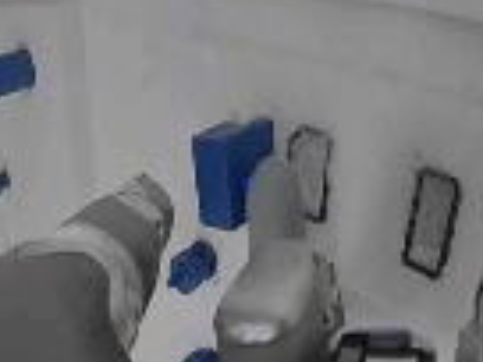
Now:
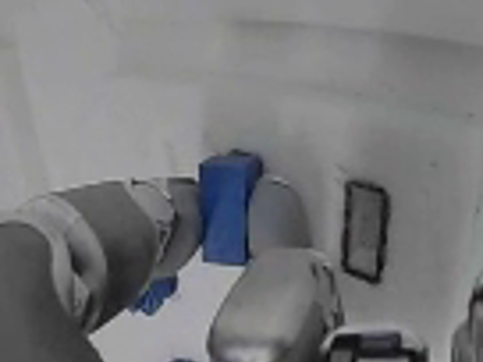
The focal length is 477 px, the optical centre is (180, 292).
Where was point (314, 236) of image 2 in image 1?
[377, 223]
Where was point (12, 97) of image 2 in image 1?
[69, 52]
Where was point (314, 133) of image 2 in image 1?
[391, 117]
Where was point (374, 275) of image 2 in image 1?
[435, 269]
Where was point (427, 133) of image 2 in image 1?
out of view
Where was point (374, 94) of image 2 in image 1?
[455, 87]
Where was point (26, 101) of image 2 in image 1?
[83, 59]
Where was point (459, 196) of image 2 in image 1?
out of view
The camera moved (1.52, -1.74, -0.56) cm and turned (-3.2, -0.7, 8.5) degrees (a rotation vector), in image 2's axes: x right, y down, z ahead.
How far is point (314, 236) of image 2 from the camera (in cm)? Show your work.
In image 1: (377, 223)
Lens distortion: too large to triangulate
Depth by eye ≈ 12.8 cm
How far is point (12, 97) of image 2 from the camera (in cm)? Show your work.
In image 1: (69, 52)
Lens distortion: too large to triangulate
Depth by eye ≈ 19.1 cm
